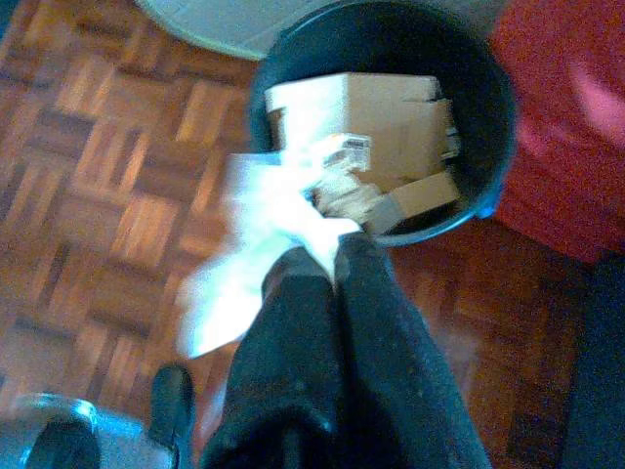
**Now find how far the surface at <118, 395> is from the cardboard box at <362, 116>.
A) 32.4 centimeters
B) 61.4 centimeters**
B)

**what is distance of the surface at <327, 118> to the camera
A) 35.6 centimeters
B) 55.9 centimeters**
B)

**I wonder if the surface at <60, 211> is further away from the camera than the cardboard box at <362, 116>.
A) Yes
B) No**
A)

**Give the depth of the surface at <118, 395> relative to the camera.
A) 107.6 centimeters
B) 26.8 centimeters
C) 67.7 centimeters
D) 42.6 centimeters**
C)

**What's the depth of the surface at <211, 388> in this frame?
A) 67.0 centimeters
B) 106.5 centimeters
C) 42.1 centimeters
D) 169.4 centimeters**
A)

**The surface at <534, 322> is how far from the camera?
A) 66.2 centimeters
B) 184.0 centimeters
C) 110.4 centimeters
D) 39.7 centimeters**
A)

